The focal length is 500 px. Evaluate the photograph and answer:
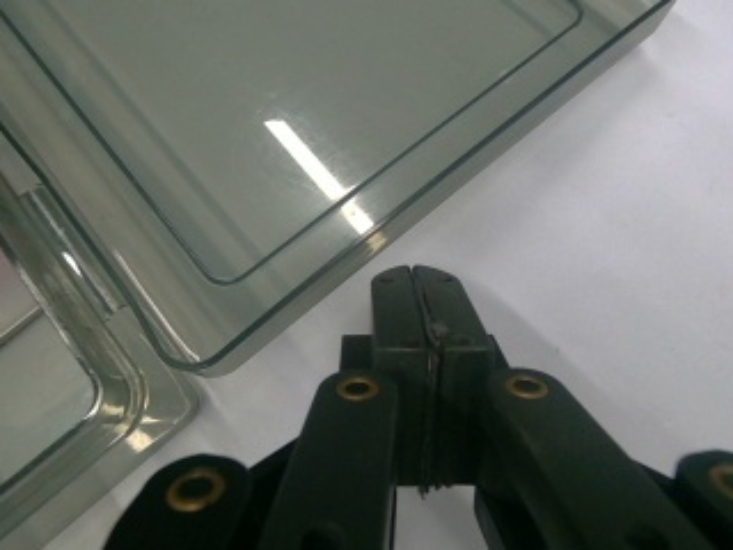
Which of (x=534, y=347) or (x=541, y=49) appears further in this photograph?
(x=541, y=49)

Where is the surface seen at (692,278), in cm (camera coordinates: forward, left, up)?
(10.9, -7.2, -0.1)

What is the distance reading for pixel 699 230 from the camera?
0.11m

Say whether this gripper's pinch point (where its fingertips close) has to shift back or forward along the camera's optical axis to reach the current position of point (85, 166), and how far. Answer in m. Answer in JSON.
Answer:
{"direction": "forward", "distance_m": 0.019}

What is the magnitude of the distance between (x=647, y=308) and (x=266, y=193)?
92 millimetres

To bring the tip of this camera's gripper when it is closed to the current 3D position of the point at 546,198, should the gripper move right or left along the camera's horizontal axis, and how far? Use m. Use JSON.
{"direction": "right", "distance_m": 0.033}

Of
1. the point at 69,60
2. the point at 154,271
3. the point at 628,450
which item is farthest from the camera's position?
the point at 69,60

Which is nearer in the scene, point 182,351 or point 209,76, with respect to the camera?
point 182,351

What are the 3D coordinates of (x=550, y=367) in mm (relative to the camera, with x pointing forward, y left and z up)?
(107, -40, -20)

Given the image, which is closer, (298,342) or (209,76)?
(298,342)

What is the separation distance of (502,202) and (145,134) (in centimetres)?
9.6

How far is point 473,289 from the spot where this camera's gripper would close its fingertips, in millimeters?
15

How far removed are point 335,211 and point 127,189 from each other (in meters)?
0.06

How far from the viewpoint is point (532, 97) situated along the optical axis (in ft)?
0.41

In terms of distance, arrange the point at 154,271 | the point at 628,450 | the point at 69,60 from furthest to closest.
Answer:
1. the point at 69,60
2. the point at 154,271
3. the point at 628,450

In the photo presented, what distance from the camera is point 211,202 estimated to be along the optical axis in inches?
4.97

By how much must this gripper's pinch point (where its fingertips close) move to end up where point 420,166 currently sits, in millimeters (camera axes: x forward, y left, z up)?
(11, -4, 33)

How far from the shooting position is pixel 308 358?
114 mm

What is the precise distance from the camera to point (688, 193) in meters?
0.11

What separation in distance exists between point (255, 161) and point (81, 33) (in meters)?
0.07

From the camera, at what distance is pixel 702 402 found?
102 mm

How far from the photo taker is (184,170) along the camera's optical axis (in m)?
0.13

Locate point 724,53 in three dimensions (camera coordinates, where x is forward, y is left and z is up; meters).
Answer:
(0.123, -0.089, 0.055)

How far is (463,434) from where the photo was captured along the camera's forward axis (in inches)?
3.01

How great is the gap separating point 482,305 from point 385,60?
0.07 m

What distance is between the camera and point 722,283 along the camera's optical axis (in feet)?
0.35

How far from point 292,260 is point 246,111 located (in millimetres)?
45
